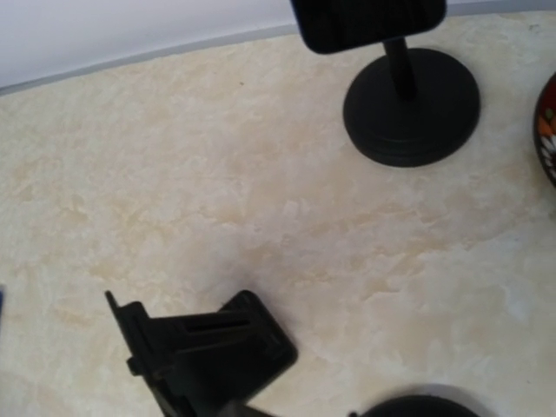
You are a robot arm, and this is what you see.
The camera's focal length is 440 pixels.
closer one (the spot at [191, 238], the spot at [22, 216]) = The spot at [191, 238].
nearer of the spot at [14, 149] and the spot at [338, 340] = The spot at [338, 340].
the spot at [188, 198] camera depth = 411 millimeters.
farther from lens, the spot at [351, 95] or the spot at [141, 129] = The spot at [141, 129].
